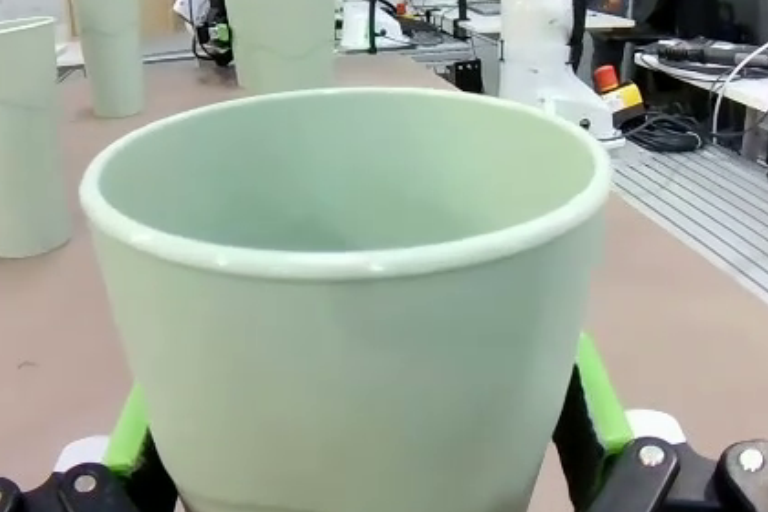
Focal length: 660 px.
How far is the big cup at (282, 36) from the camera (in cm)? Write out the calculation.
True size ≈ 8.3 cm
Edge pixels: (232, 41), (332, 33)
Size in the image = √((332 − 232)² + (41 − 33)²) = 100 px
Distance = focal length × true size ÷ size in the image = 660 × 8.3 ÷ 100 = 54.8 cm
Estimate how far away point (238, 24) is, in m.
0.532
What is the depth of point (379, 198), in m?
0.135
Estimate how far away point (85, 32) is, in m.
0.766
